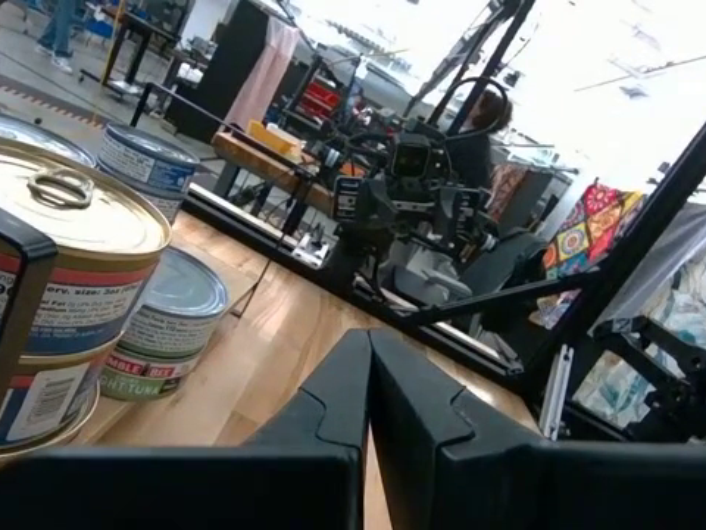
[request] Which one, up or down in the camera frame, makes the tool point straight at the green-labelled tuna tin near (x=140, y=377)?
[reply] down
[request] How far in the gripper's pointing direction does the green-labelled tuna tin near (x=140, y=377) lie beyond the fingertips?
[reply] ~14.5 cm
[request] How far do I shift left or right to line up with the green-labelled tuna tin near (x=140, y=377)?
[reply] 12.1 cm left
